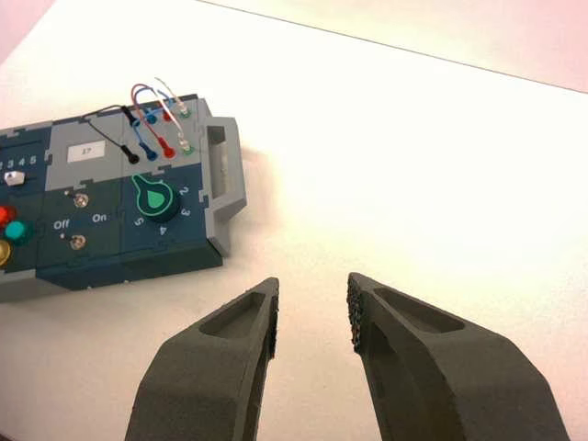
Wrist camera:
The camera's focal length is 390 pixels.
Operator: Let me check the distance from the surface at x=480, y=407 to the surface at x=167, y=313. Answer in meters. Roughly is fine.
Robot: 0.47 m
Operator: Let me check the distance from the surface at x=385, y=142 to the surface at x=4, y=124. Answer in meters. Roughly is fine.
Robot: 0.62 m
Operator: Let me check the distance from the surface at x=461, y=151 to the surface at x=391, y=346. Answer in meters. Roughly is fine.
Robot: 0.51 m
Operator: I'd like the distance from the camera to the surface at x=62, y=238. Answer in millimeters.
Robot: 445 mm
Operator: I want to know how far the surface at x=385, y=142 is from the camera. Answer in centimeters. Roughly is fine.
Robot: 56 cm
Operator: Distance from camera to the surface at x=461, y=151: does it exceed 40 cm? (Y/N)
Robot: Y
